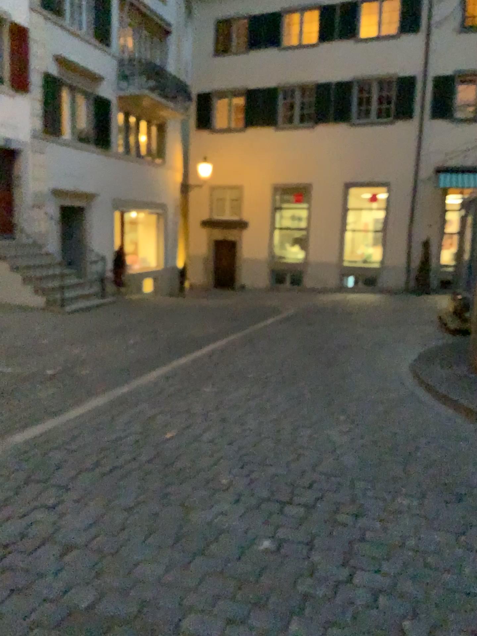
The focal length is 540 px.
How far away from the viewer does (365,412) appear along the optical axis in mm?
4527

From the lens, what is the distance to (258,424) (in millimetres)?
4145

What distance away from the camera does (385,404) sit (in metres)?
4.75

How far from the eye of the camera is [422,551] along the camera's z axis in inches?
97.4

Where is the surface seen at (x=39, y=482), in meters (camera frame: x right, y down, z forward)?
(-1.12, 0.96, 3.03)

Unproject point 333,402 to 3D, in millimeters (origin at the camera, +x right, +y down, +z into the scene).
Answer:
(849, 814, 4773)

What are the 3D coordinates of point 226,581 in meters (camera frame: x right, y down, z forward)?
(-0.05, 1.10, 2.18)

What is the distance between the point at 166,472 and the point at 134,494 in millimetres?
335

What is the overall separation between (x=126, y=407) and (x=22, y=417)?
0.81m

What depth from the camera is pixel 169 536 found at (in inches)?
98.7

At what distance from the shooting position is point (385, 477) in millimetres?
3268

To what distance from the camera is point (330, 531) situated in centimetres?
261

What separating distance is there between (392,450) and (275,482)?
3.37ft

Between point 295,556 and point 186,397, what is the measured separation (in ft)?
8.42

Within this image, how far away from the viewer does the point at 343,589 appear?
217 cm

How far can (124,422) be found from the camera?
4.09 m

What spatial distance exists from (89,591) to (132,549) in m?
0.32
